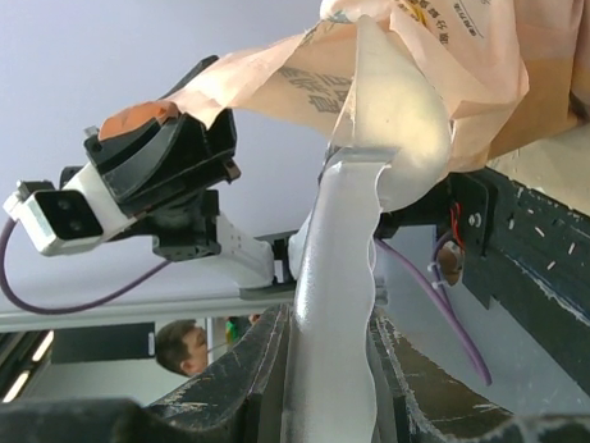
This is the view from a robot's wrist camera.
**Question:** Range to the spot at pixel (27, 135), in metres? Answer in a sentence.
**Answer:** I'd estimate 0.769m.

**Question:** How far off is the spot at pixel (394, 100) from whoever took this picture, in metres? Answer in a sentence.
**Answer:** The camera is 0.183m from the spot at pixel (394, 100).

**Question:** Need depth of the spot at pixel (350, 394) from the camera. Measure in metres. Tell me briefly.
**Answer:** Maybe 0.117m.

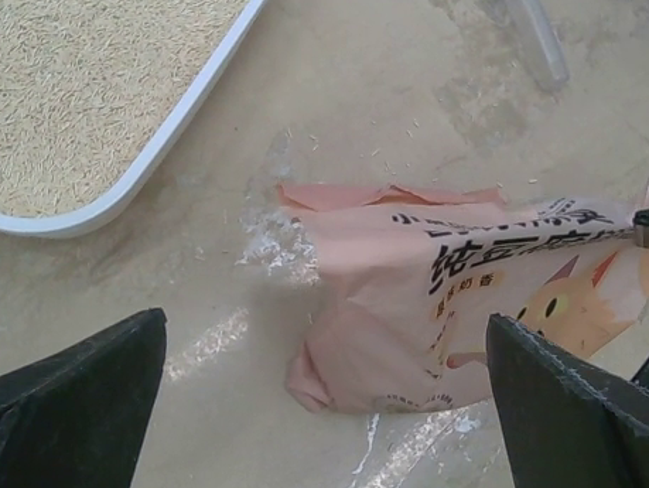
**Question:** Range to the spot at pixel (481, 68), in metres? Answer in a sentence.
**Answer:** I'd estimate 0.519m.

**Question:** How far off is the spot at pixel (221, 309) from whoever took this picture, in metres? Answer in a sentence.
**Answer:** The camera is 0.392m from the spot at pixel (221, 309).

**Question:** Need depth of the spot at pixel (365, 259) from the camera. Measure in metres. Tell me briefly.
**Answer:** Maybe 0.230m.

